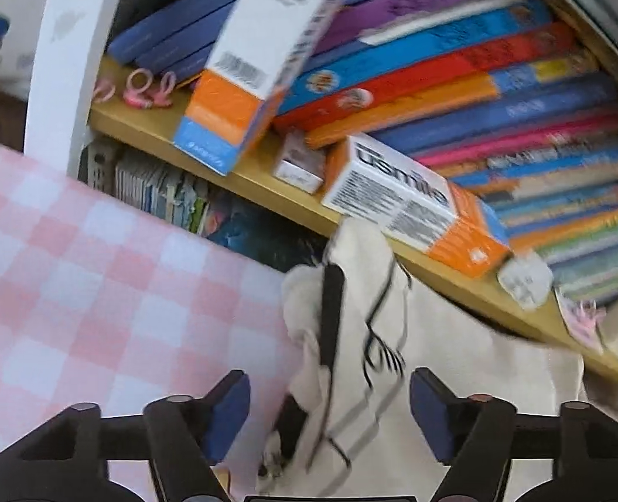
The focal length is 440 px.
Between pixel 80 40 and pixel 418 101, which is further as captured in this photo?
pixel 418 101

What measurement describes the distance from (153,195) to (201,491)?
30.4 centimetres

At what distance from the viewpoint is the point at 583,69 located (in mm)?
266

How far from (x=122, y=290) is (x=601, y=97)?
0.36 m

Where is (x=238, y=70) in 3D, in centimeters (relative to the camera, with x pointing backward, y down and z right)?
(-22.5, -9.9, -3.9)

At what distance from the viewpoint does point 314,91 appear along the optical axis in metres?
0.30

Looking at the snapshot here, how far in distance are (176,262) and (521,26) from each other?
28.5 centimetres

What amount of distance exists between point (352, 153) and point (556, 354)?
9.26 inches

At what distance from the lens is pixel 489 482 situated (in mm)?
61

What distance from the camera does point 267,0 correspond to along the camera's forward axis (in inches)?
7.84

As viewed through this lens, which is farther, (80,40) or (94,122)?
(94,122)

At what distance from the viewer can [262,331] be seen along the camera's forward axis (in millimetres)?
253

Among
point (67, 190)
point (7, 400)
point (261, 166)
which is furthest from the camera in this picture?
point (261, 166)

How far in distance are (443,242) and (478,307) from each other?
0.07 meters

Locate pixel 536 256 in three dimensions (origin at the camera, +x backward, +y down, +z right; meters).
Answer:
(-0.364, 0.004, 0.208)

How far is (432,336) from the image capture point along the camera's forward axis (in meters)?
0.26

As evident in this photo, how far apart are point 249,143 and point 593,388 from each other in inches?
17.00

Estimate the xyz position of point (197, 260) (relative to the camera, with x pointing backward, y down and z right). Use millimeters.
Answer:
(-266, 5, -69)

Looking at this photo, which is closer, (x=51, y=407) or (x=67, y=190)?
(x=51, y=407)

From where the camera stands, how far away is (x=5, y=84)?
11.09 inches

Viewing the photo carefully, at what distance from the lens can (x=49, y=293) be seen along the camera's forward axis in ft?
0.66

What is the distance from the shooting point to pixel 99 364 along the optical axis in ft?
0.62

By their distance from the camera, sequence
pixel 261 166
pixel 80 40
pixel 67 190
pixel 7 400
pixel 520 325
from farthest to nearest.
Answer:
pixel 520 325 → pixel 261 166 → pixel 67 190 → pixel 80 40 → pixel 7 400
